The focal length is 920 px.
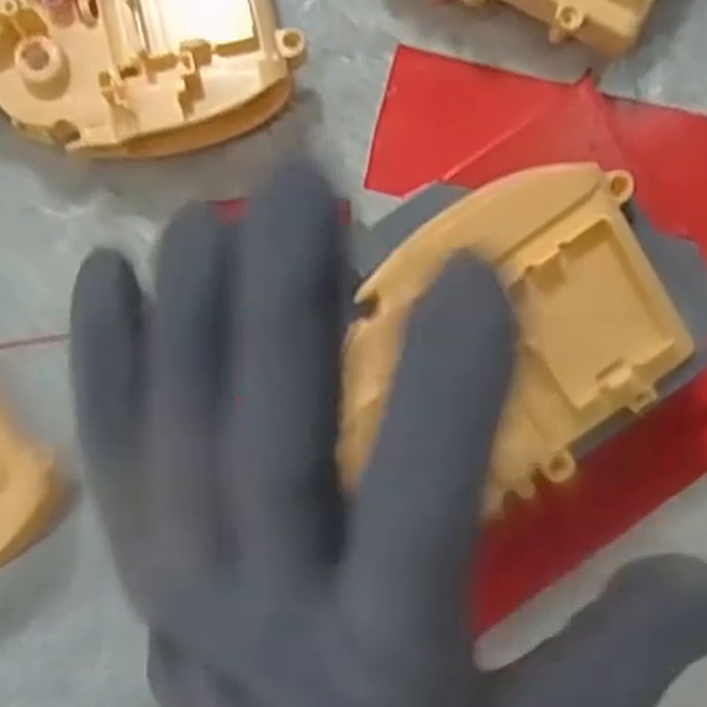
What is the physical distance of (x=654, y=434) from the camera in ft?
0.967

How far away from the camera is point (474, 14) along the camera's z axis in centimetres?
30.0

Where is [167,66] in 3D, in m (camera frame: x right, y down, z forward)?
(-0.054, -0.083, 0.274)

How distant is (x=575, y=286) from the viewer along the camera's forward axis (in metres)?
0.236

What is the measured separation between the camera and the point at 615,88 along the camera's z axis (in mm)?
300

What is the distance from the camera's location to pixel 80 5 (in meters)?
0.275

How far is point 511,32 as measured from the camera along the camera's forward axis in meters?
0.298

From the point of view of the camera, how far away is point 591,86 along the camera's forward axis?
11.70 inches

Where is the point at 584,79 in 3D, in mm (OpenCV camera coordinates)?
(74, -87, 297)

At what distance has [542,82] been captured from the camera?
0.298 meters

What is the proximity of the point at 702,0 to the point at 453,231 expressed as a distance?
0.449ft

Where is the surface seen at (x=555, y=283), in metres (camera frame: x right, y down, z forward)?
(0.052, -0.018, 0.235)

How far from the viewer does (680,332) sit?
24.2cm
